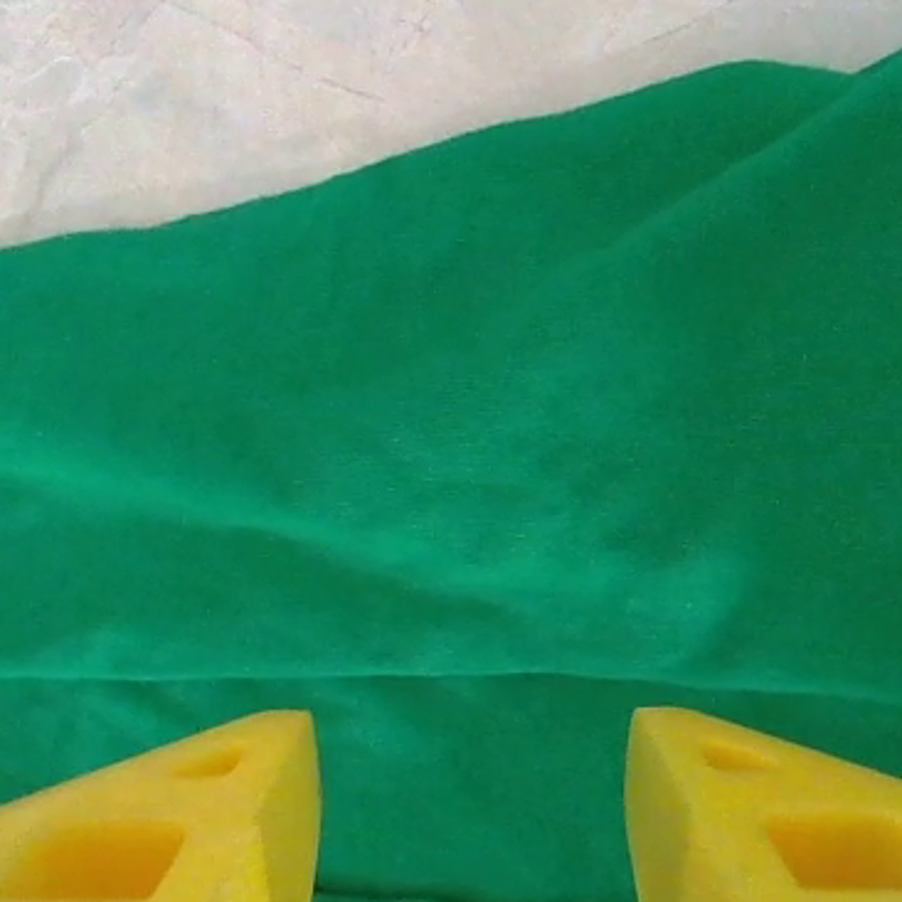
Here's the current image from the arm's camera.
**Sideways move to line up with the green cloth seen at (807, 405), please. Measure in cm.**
That's 5.2 centimeters right.

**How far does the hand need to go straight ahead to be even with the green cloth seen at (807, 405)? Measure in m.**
About 0.064 meters along the axis.

